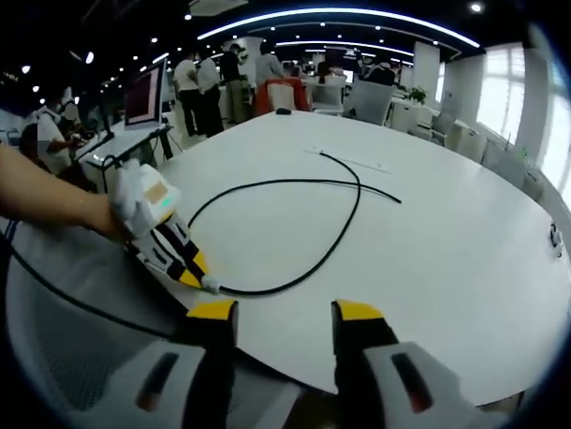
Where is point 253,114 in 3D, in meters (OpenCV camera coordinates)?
(-0.658, -2.024, 3.605)

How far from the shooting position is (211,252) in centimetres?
32.9

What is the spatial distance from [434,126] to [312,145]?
96.21 inches

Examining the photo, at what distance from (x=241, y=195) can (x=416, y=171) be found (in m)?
0.564

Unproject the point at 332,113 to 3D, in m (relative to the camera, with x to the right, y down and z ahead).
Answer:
(0.426, -0.914, 1.587)

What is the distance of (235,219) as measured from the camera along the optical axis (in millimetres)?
392

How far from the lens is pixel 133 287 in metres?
0.260

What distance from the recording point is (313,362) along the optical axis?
0.193 metres

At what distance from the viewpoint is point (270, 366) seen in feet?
0.624

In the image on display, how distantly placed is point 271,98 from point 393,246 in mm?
2303

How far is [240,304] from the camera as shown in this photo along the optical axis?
0.842ft

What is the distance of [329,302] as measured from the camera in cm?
25.8

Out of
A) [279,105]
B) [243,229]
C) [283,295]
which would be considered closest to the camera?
[283,295]

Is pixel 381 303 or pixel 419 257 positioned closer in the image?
pixel 381 303

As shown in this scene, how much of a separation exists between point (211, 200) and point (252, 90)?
12.266 feet

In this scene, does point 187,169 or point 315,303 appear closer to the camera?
point 315,303

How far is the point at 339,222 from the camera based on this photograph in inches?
14.99

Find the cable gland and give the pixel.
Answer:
(212, 285)
